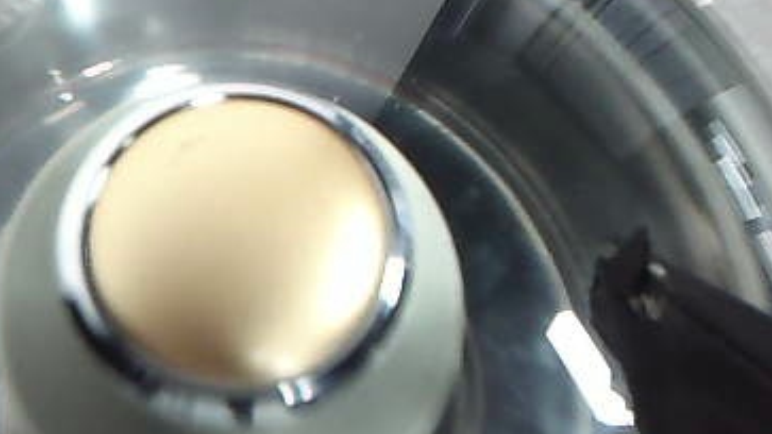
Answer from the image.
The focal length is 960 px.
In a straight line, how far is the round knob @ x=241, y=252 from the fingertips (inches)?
0.5 inches.

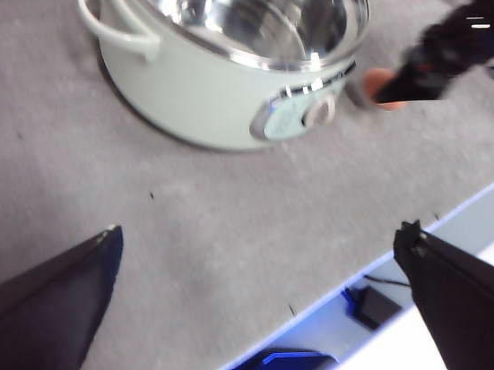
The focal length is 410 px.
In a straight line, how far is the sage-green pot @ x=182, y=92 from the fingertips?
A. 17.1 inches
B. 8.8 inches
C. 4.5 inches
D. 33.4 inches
B.

